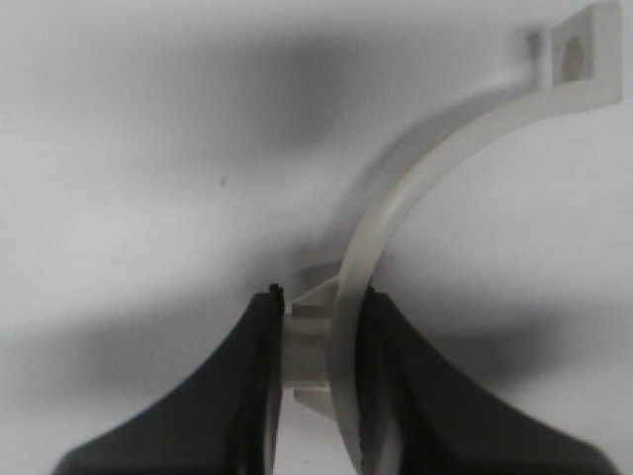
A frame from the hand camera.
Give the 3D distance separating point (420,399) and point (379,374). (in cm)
~2.1 cm.

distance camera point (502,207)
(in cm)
~13.8 cm.

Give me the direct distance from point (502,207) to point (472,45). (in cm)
~4.5 cm.

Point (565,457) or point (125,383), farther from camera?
Point (125,383).

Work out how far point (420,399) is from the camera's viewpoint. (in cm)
~7.4 cm.

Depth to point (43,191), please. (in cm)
~12.1 cm.

